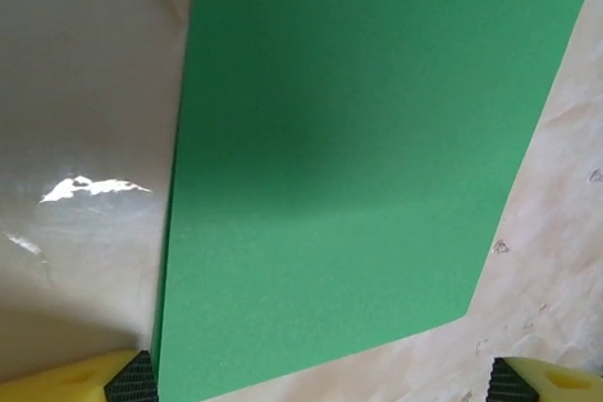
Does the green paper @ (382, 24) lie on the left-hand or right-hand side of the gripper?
To center on the green paper @ (382, 24), the arm must translate right.
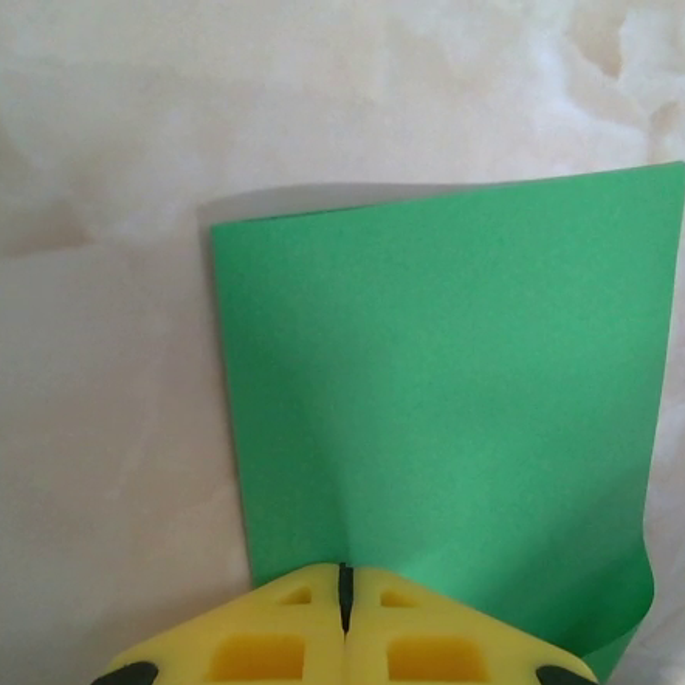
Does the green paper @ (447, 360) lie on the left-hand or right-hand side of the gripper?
To center on the green paper @ (447, 360), the arm must translate right.
